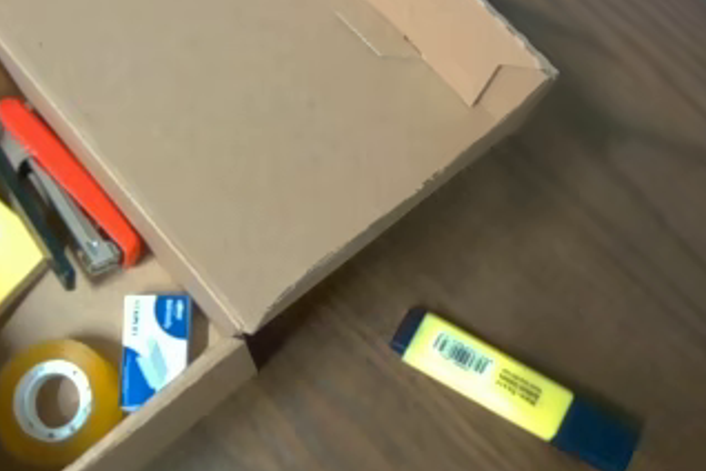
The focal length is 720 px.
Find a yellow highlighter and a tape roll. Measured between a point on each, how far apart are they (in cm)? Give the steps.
Yellow highlighter: pixel (436, 347), depth ≈ 32.8 cm
Tape roll: pixel (56, 361), depth ≈ 32.3 cm
Gap in the image plane ≈ 17.1 cm
Depth gap = 32.8 - 32.3 = 0.5 cm
Straight-line distance = √(gap in the image plane² + depth gap²) = √(17.1² + 0.5²) = 17.1 cm
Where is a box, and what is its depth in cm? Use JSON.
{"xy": [274, 72], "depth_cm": 27.9}
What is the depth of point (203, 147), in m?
0.27
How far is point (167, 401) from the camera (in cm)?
24.0
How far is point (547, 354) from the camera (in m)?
0.34
